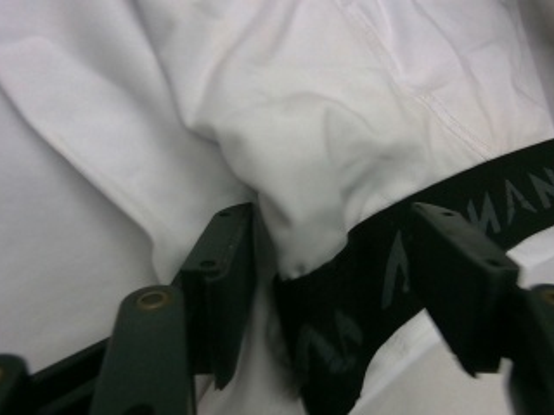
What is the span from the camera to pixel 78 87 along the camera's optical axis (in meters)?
0.105

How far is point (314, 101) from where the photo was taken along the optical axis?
0.112 metres

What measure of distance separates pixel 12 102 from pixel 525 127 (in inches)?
8.07

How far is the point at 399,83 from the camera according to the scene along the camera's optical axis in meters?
0.151

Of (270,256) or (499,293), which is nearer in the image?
(499,293)

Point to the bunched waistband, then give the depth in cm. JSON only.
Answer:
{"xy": [369, 277], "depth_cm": 9.7}

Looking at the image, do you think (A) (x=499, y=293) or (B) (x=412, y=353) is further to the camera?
(B) (x=412, y=353)

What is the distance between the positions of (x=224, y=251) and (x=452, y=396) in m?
0.118

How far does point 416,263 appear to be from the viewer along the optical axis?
9.1 centimetres

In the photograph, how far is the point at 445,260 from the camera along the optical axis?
0.255 ft

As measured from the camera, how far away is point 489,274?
6.4 centimetres

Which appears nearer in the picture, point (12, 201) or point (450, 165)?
point (12, 201)

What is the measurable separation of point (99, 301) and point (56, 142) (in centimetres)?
4.2

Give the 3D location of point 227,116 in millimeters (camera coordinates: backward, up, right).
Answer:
(-97, 23, -12)

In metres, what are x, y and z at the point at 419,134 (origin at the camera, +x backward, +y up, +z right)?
(-0.138, 0.028, 0.054)

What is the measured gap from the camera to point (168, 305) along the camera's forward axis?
0.201 feet

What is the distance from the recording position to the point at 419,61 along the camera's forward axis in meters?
0.159

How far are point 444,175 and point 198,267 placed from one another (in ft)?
0.360
